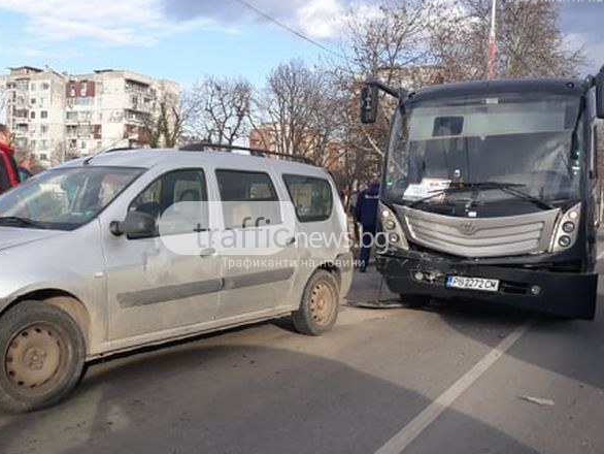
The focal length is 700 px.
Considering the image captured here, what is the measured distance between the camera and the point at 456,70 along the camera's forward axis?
2479 centimetres

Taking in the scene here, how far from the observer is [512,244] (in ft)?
25.9

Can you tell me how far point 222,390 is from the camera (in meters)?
5.42

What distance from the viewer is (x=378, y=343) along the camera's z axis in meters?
7.32

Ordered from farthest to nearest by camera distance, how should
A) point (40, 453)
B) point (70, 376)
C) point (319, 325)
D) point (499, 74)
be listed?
point (499, 74), point (319, 325), point (70, 376), point (40, 453)

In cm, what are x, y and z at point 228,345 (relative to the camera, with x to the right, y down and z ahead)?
(-74, 119, 696)

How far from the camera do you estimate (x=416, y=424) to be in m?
4.75

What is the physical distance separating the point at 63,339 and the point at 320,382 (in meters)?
2.10

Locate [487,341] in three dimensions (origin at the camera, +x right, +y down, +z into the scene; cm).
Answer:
(200, 124, 762)

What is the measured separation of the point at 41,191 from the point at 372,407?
10.5 ft

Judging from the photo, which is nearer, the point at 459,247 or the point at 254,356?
the point at 254,356

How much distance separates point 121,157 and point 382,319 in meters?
4.15

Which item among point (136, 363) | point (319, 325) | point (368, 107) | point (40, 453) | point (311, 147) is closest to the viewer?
point (40, 453)

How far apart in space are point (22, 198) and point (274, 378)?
2.60m

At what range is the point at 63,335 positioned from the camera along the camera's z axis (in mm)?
4838

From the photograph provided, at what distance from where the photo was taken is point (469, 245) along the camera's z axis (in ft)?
26.4

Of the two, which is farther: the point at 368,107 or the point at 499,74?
the point at 499,74

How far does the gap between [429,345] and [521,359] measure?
93 cm

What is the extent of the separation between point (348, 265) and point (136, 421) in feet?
12.7

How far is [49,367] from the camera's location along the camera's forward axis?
15.7 feet

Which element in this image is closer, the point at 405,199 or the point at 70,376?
the point at 70,376

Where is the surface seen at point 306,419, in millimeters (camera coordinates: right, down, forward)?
(31, 1323, 4779)

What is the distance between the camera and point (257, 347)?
22.7ft
